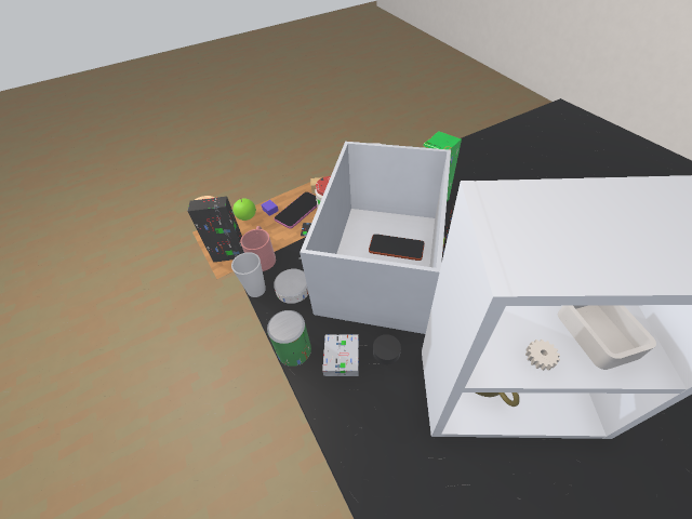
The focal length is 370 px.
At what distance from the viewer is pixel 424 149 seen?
890 millimetres

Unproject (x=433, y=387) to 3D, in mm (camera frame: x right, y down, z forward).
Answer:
(154, 227, 654)

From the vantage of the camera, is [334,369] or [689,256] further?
[334,369]

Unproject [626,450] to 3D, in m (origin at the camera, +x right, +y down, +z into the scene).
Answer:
(0.493, 0.335, 0.649)

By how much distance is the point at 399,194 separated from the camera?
3.309 feet

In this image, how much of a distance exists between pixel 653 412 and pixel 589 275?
377mm

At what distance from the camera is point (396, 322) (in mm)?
807

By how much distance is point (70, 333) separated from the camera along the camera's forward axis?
6.223 feet

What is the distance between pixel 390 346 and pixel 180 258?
1.793 metres

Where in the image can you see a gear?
[542, 355]

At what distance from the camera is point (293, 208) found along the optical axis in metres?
1.096

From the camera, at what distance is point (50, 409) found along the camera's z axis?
1646 millimetres

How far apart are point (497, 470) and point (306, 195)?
2.759 ft

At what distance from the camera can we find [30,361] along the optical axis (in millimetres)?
1804

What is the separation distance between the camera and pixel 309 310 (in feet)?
2.856

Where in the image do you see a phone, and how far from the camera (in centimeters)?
[296,210], 108.9 centimeters

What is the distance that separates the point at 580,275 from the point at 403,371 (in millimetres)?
479

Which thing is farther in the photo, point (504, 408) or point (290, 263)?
point (290, 263)

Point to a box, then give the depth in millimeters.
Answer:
(216, 227), 893 millimeters

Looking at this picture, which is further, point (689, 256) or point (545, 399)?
point (545, 399)

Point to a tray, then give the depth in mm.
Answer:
(610,331), 541 mm
